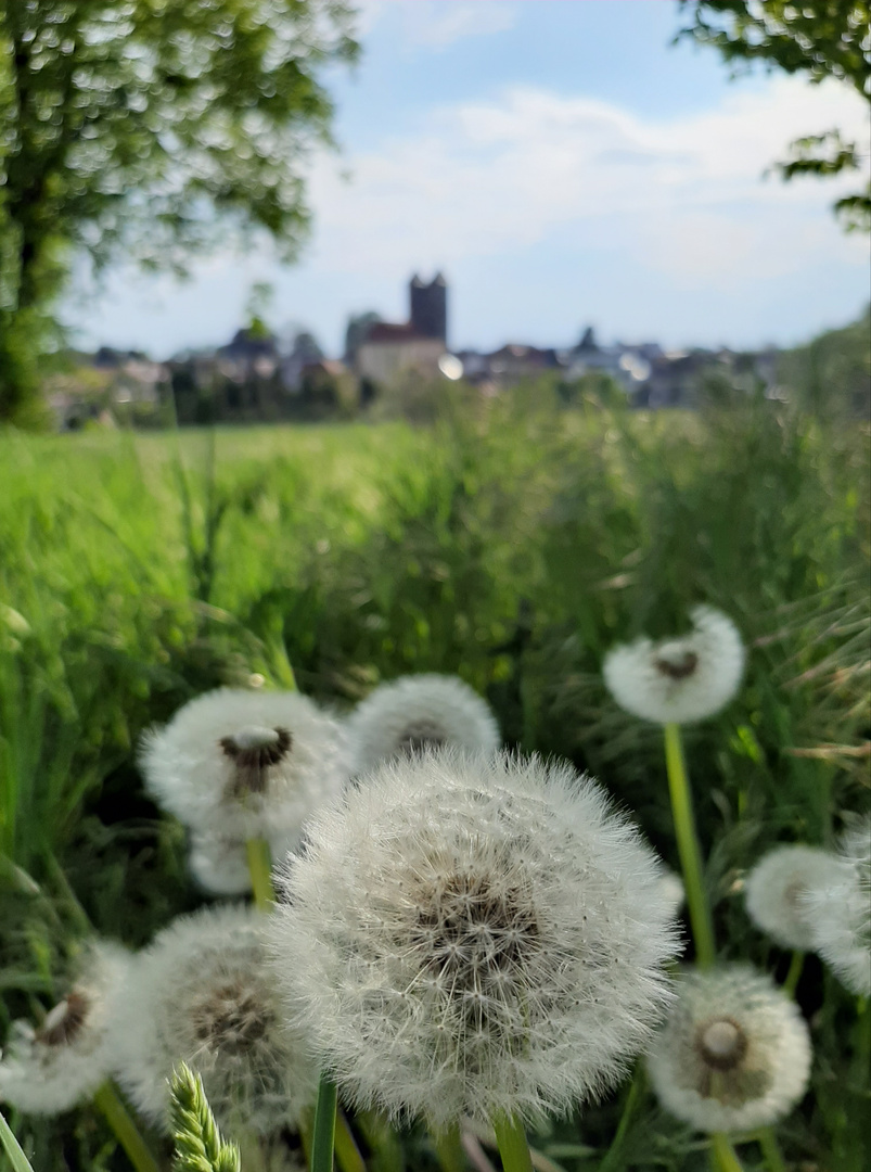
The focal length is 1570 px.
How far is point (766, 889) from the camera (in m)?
0.464
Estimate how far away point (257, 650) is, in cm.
60.2
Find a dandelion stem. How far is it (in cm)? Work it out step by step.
Pixel: (689, 846)
Opposite edges: (669, 724), (707, 966)
Apparent size = √((707 − 669)² + (966 − 724)²) = 245 px
Physical size ≈ 7.5 cm
Distance from the camera = focal length × physical size ÷ apparent size = 1570 × 7.5 ÷ 245 = 48.1 cm
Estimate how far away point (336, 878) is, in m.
0.346
